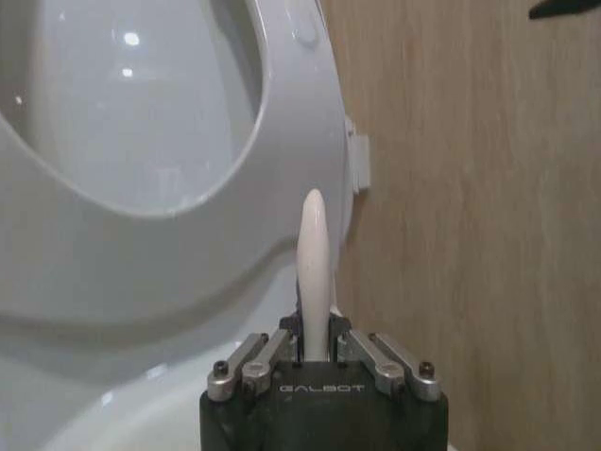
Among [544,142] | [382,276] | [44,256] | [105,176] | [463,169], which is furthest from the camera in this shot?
[382,276]

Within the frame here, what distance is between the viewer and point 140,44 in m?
0.297

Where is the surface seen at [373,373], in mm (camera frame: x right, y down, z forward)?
(30, 46, 126)

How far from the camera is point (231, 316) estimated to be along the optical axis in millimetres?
271

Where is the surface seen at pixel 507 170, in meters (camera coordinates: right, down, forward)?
(0.325, -0.064, 0.475)

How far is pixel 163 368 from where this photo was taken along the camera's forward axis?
244 mm

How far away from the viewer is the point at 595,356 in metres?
0.405

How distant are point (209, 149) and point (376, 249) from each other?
48.4cm

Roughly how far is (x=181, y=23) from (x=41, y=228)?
8.47 inches

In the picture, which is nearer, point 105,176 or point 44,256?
point 44,256

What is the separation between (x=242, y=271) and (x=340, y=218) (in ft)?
0.389

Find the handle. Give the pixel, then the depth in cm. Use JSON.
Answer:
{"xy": [314, 273], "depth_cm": 18.2}

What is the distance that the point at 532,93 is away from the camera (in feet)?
1.446

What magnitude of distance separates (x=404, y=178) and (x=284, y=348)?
0.536m

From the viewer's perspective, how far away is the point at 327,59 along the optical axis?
1.023 ft

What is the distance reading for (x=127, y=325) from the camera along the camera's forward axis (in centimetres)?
21.5

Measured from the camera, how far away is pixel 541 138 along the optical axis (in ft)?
1.428

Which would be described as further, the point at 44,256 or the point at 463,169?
the point at 463,169
